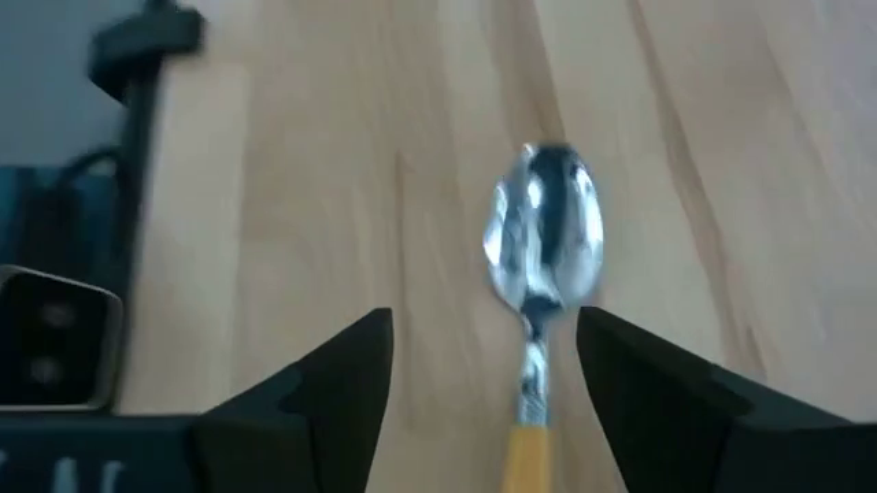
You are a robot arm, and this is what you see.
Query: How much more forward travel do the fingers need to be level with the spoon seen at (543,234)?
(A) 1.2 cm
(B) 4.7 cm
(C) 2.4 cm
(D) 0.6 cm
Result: B
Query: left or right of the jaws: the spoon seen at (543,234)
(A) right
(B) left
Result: A
